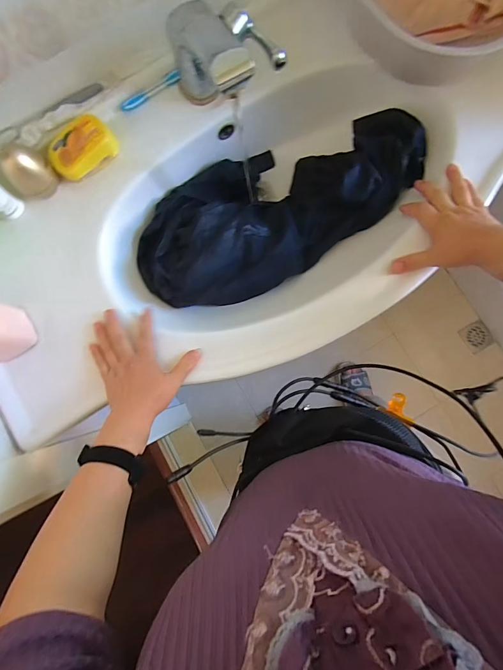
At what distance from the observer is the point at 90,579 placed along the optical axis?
34.4 centimetres

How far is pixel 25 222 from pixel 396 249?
0.56 meters

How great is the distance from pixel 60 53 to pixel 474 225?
58.6 cm

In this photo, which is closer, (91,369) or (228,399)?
(91,369)

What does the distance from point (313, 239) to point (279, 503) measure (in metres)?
0.40

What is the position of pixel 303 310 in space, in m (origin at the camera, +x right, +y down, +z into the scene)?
(0.078, -0.037, 0.535)

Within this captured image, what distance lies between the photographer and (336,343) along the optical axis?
4.573 feet

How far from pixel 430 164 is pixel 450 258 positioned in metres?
0.17

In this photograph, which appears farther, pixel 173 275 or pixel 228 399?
pixel 228 399

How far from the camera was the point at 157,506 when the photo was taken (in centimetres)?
142.0

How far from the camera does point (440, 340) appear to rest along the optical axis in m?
1.45

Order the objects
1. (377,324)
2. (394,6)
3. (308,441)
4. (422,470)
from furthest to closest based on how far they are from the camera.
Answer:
1. (377,324)
2. (394,6)
3. (308,441)
4. (422,470)

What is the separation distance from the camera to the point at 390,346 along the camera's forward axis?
1.46m

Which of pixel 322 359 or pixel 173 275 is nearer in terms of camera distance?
pixel 173 275

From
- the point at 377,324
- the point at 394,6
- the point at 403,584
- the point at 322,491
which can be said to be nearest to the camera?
the point at 403,584

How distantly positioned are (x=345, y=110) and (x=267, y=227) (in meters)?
0.25

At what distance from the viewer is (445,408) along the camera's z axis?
1.34 metres

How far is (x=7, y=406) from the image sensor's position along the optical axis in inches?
21.14

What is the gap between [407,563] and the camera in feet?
0.70

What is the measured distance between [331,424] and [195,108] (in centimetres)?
52.0

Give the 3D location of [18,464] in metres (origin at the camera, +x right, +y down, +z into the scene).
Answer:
(-0.322, 0.179, 0.495)

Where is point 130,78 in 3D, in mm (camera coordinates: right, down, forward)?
(-187, -398, 556)

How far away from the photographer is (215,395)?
1.47 m
